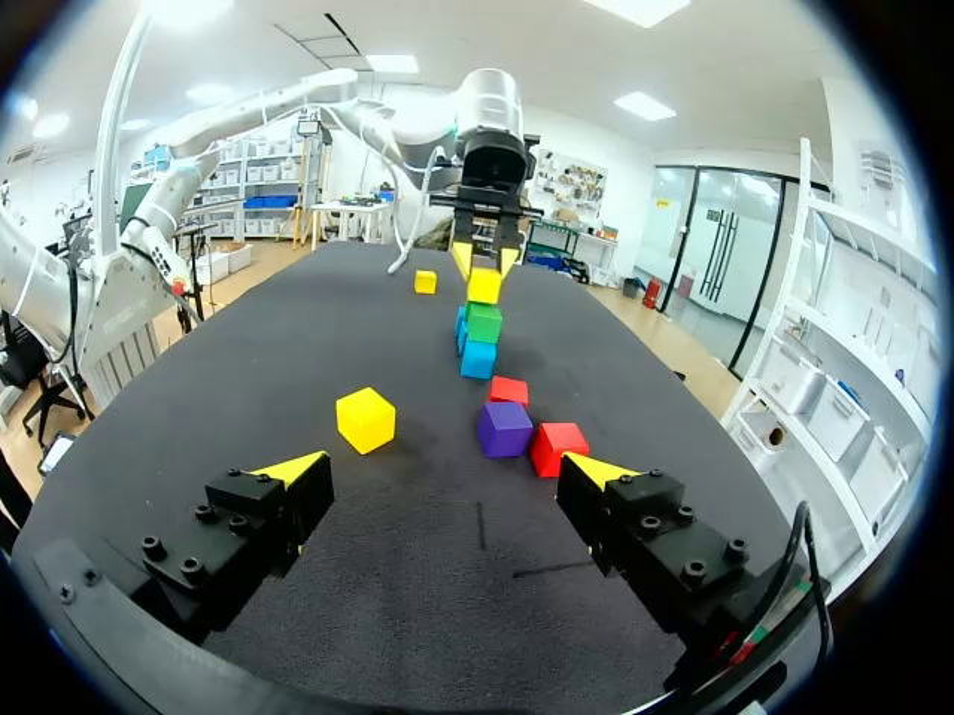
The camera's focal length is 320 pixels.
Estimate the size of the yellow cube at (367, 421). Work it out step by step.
True size ≈ 4.3 cm
Opposite edges: (353, 393), (381, 448)
Apparent size = √((381 − 353)² + (448 − 393)²) = 62 px
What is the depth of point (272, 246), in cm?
370.9
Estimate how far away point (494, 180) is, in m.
0.322
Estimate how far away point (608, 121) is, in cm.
338.0
